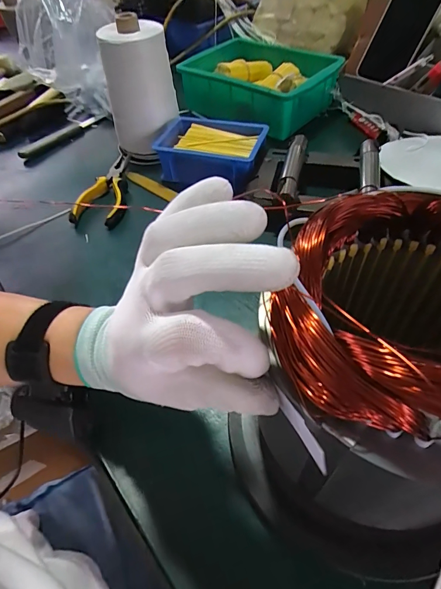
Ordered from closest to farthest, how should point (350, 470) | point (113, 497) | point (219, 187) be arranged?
point (219, 187) → point (350, 470) → point (113, 497)

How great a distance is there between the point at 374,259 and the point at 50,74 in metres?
0.579

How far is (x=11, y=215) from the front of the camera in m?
0.494

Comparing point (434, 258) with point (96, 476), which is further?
point (96, 476)

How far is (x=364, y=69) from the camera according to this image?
1.901 feet

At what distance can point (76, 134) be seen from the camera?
2.017 ft

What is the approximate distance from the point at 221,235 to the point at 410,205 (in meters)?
0.123

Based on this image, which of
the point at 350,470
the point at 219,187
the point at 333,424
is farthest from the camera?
the point at 350,470

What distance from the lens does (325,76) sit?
556 millimetres

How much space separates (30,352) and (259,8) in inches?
32.29

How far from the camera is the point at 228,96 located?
588 mm

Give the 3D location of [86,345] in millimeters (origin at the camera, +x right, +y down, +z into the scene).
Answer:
(-92, 35, 242)

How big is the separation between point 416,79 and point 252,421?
564 mm

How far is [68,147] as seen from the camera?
23.65 inches

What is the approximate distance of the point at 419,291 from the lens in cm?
22.9

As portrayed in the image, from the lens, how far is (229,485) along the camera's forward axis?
0.903 ft

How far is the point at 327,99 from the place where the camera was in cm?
61.5

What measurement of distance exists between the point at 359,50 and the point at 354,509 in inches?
25.92

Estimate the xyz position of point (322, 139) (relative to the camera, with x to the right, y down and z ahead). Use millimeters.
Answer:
(171, -260, 591)

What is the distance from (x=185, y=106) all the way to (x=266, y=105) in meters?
0.186

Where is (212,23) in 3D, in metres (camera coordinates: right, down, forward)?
(-0.016, -0.540, 0.705)

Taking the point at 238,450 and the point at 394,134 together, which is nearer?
the point at 238,450
